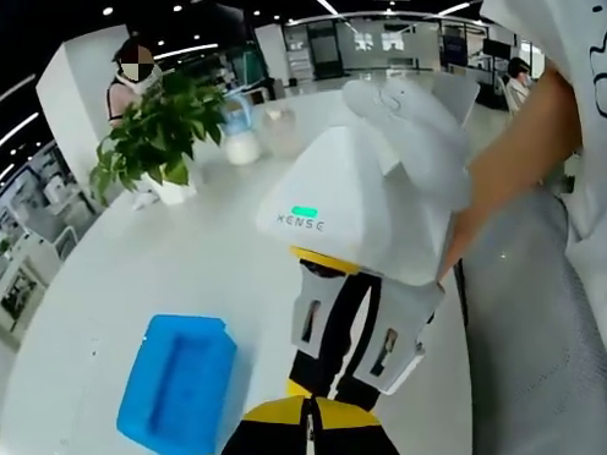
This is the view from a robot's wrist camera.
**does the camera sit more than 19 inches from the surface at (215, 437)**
No

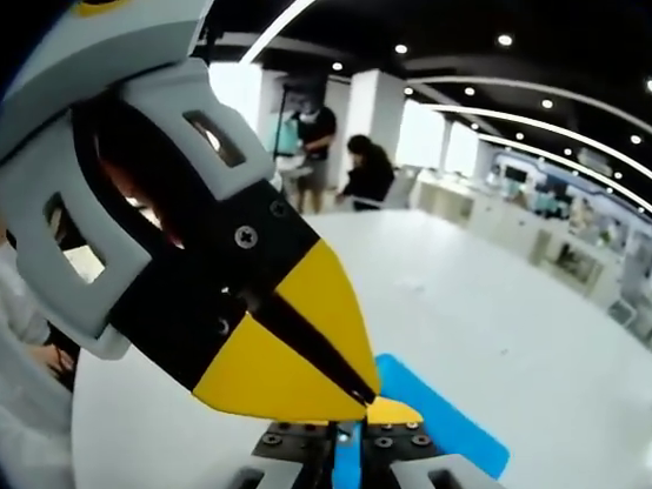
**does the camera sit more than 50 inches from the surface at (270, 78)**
Yes

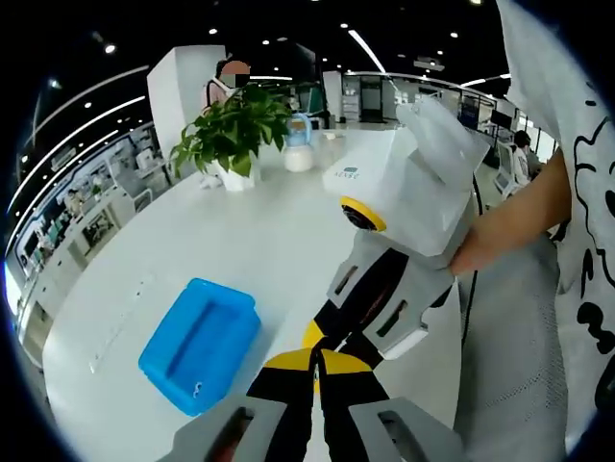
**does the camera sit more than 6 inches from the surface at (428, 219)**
No

